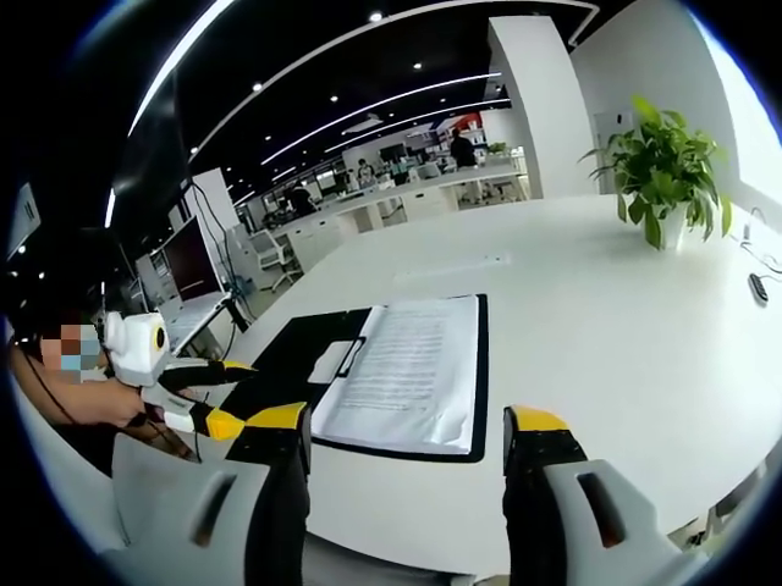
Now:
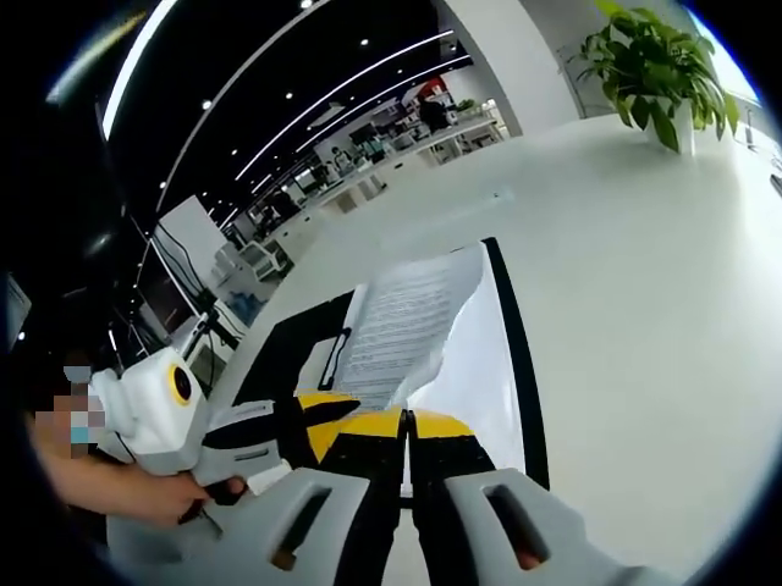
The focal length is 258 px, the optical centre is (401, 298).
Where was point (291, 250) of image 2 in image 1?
[300, 250]
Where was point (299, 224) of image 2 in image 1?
[314, 225]
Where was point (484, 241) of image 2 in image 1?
[478, 295]
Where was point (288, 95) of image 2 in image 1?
[334, 98]
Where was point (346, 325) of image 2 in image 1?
[362, 334]
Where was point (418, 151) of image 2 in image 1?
[441, 186]
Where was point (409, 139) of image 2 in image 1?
[435, 170]
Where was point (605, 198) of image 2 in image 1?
[580, 280]
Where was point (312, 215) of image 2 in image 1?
[328, 221]
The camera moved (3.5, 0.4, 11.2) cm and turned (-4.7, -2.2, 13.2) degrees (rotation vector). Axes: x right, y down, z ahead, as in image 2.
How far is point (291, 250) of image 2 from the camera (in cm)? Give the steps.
Match in image 1: (300, 250)
Lens distortion: too large to triangulate
Depth ~ 274.2 cm
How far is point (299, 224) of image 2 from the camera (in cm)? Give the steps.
Match in image 1: (314, 225)
Lens distortion: too large to triangulate
Depth ~ 250.6 cm
